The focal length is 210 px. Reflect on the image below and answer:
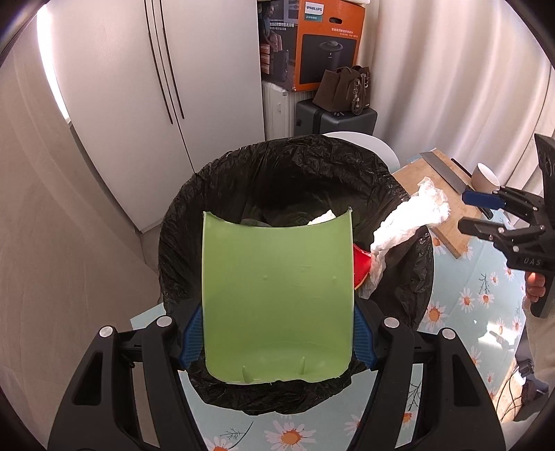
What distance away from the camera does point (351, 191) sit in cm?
25.9

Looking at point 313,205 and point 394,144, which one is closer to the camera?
point 313,205

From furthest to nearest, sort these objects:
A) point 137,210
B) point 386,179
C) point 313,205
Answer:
point 137,210 > point 313,205 > point 386,179

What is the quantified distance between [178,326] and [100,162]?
114.6cm

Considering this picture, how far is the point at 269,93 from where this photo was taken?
1.032 meters

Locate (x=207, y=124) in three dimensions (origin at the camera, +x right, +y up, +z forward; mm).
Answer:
(-374, 543, 1021)

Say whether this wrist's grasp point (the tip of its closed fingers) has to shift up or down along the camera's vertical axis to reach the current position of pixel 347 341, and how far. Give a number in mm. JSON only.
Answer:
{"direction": "down", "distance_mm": 18}

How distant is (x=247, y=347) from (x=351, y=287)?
0.055 m

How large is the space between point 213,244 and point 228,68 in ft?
3.644

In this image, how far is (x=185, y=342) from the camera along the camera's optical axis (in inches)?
2.60

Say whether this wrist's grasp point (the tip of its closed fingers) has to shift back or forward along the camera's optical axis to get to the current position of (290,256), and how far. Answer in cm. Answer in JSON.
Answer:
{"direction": "back", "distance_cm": 3.4}

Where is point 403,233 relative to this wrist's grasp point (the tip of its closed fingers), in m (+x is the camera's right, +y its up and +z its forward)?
(0.115, 0.028, 0.038)

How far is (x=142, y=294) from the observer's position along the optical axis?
2.501 ft

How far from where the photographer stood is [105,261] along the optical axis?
584 millimetres

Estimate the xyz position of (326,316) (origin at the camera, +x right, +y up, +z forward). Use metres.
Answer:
(0.023, -0.041, 0.089)

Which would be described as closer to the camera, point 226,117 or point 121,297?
point 121,297

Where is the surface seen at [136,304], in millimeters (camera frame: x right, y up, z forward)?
(-547, -306, 659)

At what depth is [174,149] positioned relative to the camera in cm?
100.2

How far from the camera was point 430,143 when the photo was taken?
0.807 m

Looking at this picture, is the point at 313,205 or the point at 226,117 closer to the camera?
the point at 313,205

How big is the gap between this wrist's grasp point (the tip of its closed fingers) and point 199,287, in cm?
9.3

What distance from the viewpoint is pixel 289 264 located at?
96 millimetres

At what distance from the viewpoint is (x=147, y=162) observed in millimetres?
952

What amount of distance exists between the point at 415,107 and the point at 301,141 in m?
0.950

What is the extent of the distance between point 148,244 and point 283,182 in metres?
1.273

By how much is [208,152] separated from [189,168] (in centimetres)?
14.9

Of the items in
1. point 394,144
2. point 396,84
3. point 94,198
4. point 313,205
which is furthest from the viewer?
point 394,144
